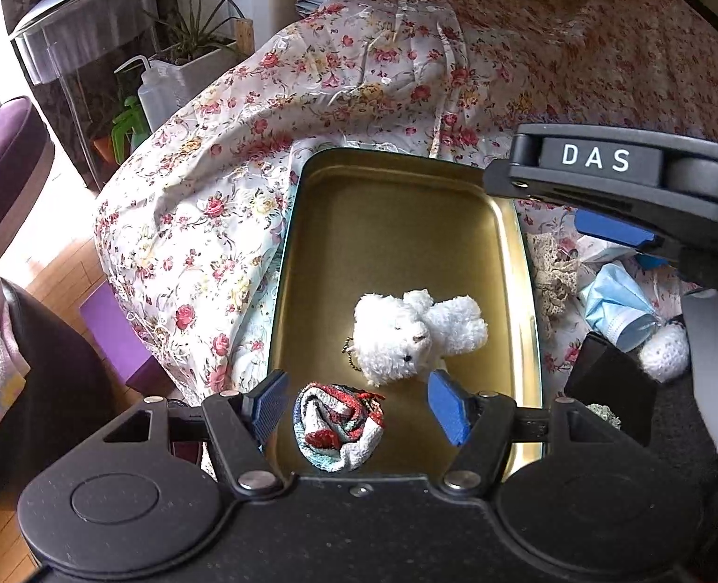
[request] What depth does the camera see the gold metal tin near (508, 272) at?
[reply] The range from the camera to the gold metal tin near (508, 272) is 0.298 meters.
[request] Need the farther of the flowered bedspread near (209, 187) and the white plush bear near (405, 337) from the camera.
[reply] In this photo, of the flowered bedspread near (209, 187) and the white plush bear near (405, 337), the more distant one is the flowered bedspread.
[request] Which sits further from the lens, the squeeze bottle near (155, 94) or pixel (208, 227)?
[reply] For pixel (208, 227) versus the squeeze bottle near (155, 94), the deeper object is the squeeze bottle near (155, 94).
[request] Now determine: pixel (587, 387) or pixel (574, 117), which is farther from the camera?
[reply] Comparing pixel (574, 117) and pixel (587, 387), the more distant object is pixel (574, 117).
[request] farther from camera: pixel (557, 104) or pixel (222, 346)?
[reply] Of the two, pixel (557, 104) and pixel (222, 346), the farther is pixel (557, 104).
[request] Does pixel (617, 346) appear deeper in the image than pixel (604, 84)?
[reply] No.
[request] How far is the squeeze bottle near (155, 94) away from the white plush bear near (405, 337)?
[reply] distance from the squeeze bottle near (155, 94) to the white plush bear near (405, 337) is roughly 0.547 meters
